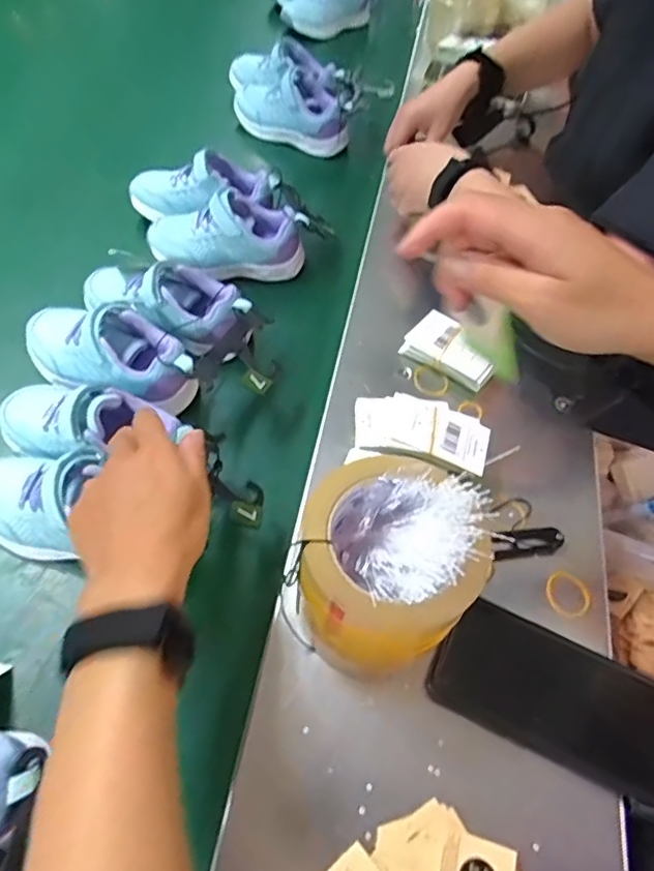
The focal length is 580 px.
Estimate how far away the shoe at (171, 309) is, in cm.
55.9
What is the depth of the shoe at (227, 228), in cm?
61.3
